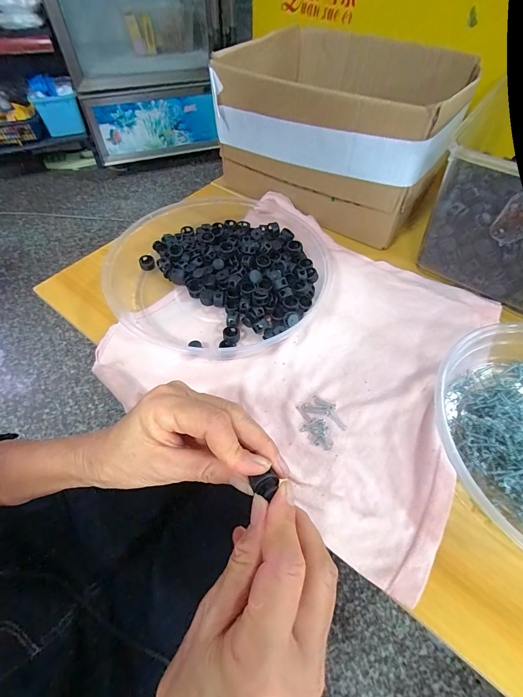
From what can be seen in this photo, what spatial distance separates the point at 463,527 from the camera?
235 millimetres

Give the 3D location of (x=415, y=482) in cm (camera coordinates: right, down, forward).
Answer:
(12.1, 10.5, 24.9)

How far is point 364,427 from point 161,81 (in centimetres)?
153.2

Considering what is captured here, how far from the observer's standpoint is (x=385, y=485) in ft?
0.815

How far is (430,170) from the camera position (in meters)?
0.360

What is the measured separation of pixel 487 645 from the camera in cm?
20.0

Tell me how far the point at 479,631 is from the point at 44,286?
50.2 cm

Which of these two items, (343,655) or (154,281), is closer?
(154,281)

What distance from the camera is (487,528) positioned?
9.24 inches

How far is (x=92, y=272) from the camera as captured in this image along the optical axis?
1.249 ft

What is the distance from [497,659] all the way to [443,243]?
339 mm

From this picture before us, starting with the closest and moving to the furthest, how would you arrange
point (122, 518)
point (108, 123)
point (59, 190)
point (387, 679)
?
point (122, 518)
point (387, 679)
point (108, 123)
point (59, 190)

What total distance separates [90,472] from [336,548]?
0.180 metres

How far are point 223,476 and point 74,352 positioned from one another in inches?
35.92

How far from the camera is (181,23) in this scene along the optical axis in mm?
1283

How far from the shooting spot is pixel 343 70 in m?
0.473

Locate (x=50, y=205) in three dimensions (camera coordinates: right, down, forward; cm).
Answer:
(-91.6, -61.8, 137.1)

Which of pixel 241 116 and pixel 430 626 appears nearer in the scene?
pixel 430 626

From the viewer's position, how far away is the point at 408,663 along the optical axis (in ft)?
1.919

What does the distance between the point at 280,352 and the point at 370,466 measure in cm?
13.0

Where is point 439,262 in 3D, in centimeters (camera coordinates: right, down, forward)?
(20.1, -9.8, 35.8)

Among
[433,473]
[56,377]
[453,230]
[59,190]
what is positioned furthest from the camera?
[59,190]

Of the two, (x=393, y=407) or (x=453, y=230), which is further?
(x=453, y=230)
